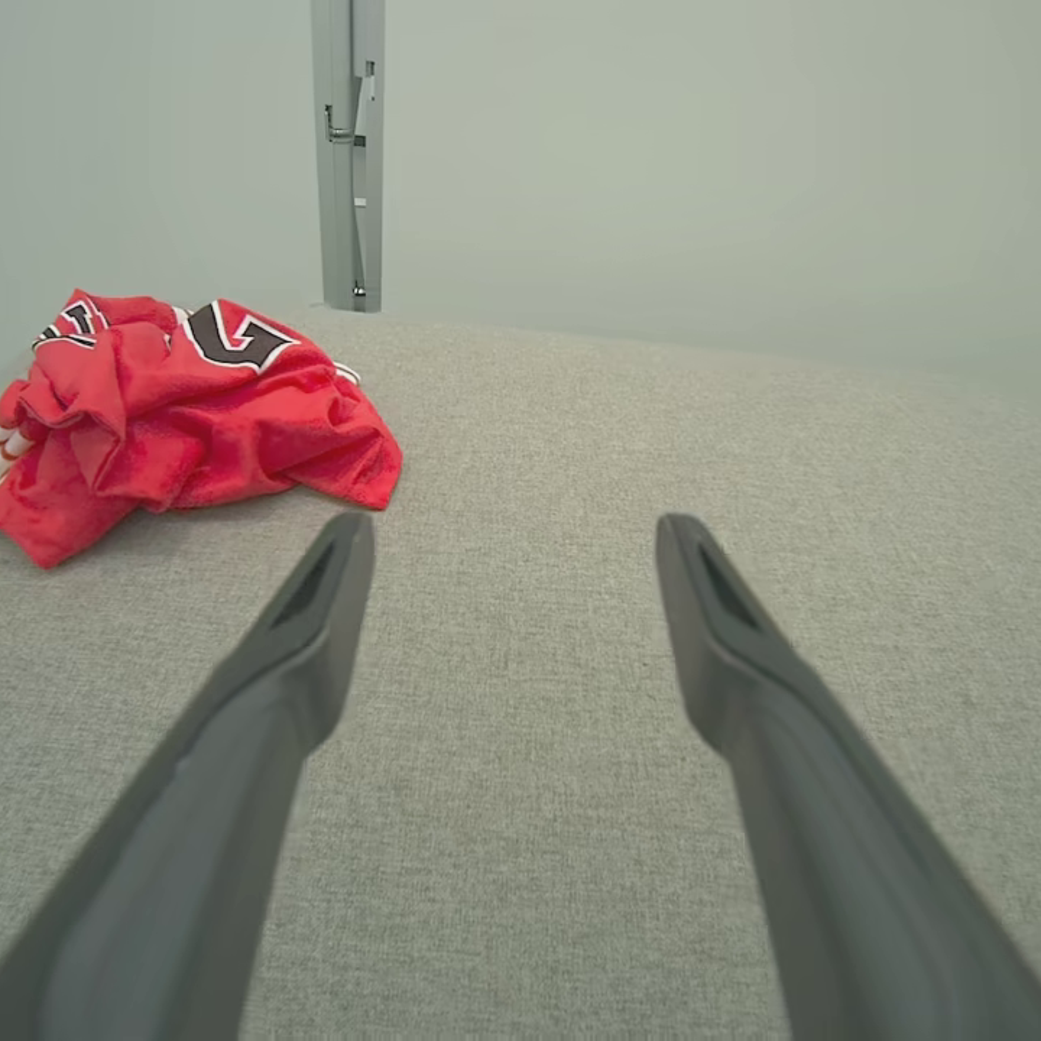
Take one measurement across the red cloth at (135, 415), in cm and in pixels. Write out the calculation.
Real size ≈ 14.7 cm
Edges: (10, 438), (355, 377)
Apparent size = sqrt((355 - 10)^2 + (438 - 377)^2) = 350 px
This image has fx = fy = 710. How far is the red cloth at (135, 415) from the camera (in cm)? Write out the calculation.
Distance from the camera = focal length * real size / apparent size = 710 * 14.7 / 350 = 29.8 cm
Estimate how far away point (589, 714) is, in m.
0.24
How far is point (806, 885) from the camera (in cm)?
6.0
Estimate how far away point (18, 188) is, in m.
0.72
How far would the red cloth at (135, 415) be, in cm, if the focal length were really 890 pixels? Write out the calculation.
Distance from the camera = focal length * real size / apparent size = 890 * 14.7 / 350 = 37.4 cm
